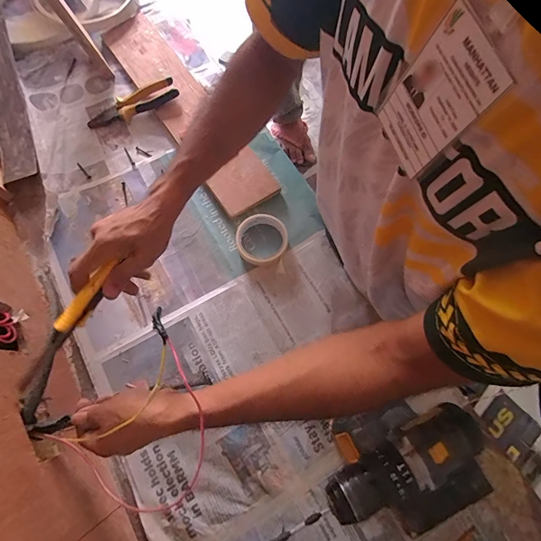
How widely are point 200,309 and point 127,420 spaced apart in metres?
0.238

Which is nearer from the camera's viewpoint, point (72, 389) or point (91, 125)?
point (72, 389)

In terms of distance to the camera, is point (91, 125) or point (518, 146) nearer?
point (518, 146)

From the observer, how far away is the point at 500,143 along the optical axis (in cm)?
17.9

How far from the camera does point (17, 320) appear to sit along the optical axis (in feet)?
1.549

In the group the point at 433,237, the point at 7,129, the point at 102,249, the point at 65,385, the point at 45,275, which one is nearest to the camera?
the point at 433,237

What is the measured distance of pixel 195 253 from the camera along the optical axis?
2.034 ft

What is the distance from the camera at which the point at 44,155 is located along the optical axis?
654 millimetres

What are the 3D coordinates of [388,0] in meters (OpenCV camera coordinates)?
(0.074, -0.170, 0.212)

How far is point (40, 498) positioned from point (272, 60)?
1.805 ft

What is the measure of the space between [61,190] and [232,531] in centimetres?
63.4

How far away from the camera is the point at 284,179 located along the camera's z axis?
0.667 metres

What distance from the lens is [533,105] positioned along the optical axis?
15.9 cm

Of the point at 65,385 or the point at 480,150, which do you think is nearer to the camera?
the point at 480,150

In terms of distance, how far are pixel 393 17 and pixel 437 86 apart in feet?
0.186

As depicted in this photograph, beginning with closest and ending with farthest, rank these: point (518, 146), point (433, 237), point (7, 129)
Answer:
point (518, 146) < point (433, 237) < point (7, 129)

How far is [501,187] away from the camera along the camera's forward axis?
0.193m

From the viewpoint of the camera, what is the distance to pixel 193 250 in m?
0.622

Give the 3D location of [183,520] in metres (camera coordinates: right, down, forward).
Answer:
(-0.121, 0.346, 0.485)

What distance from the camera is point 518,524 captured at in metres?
0.487

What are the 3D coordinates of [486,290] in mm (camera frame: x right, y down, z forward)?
(133, 12, 212)

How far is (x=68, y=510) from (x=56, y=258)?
0.375 meters

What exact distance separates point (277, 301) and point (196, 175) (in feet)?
0.835
